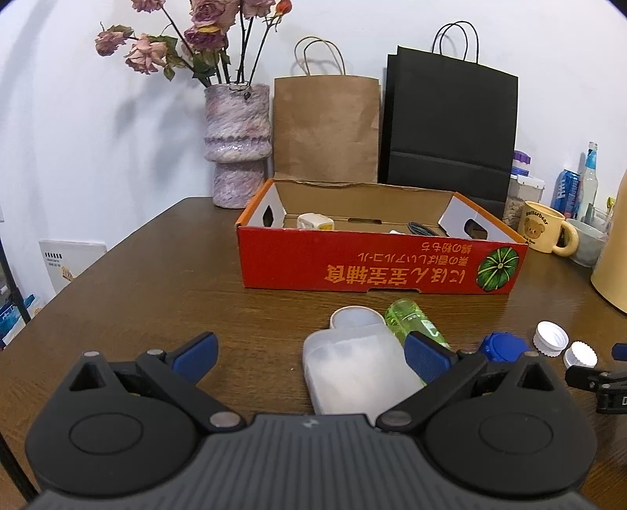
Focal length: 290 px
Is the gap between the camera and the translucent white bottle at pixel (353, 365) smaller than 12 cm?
No.
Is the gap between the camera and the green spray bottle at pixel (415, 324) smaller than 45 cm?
Yes.
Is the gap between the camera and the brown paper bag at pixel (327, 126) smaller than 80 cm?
Yes.
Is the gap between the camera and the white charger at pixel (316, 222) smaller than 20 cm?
No.
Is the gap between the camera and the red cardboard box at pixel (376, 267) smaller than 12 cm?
No.
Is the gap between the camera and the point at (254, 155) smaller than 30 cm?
No.
